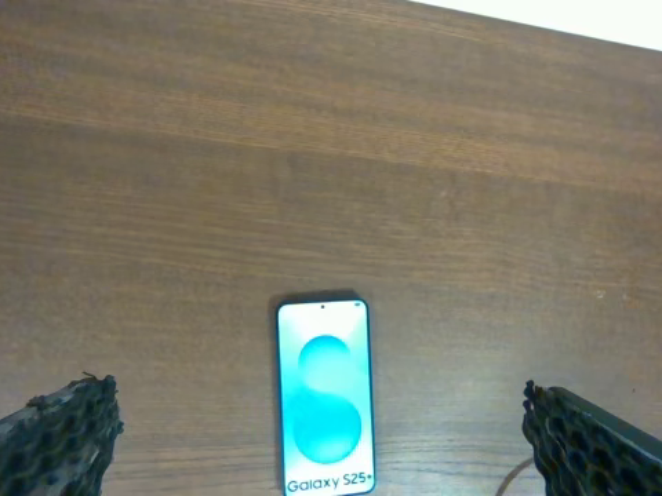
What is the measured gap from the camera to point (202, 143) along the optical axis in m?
0.357

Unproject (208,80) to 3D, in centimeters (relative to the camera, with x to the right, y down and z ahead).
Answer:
(-9.8, -13.5, 36.0)

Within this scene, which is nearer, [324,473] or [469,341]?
[324,473]

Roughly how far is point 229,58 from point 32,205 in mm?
189

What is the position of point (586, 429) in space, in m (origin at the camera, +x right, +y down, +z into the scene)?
(0.047, 0.033, 0.082)

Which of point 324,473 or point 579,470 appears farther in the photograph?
point 324,473

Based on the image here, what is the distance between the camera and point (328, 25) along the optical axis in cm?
38.2

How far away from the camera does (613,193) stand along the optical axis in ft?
1.410

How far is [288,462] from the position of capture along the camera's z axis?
35.0cm

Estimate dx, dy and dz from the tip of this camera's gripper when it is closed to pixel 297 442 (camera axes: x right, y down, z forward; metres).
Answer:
(-0.026, 0.120, 0.257)

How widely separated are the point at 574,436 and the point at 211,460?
32.3 cm

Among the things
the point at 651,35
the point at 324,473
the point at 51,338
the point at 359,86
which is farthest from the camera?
the point at 651,35

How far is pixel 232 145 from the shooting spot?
361 mm

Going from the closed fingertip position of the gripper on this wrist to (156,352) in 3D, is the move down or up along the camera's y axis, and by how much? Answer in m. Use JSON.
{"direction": "down", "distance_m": 0.046}

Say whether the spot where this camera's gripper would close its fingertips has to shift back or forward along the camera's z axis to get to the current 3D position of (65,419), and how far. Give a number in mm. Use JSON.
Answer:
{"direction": "back", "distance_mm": 18}

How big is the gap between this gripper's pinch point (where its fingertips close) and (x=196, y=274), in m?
0.276

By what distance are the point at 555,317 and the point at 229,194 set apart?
0.311 metres

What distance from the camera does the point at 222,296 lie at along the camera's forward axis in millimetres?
354

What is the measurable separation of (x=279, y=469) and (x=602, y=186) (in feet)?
1.280

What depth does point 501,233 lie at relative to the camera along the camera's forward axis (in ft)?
1.326

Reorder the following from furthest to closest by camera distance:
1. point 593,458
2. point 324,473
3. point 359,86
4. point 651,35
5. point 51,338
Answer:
point 651,35
point 359,86
point 324,473
point 51,338
point 593,458

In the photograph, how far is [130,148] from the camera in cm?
34.6

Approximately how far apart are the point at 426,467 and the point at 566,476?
326 mm

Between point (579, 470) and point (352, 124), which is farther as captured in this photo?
point (352, 124)

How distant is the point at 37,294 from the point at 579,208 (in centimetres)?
46.7

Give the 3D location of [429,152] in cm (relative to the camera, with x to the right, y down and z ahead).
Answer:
(8.7, -8.4, 39.4)

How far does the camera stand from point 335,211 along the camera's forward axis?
375 mm
